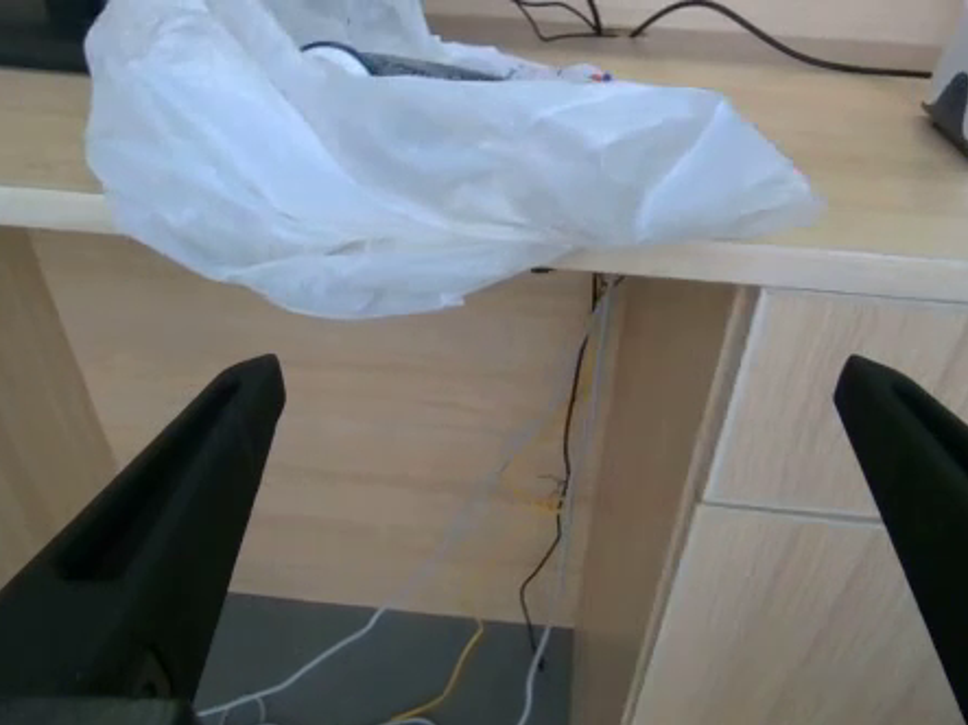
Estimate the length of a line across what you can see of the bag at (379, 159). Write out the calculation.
Physical size: about 25.8 cm
Opposite edges: (88, 159), (783, 159)
Size in pixels = 783 - 88 = 695 px
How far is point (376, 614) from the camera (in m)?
1.19
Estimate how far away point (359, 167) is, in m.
0.24
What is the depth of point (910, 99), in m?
0.48
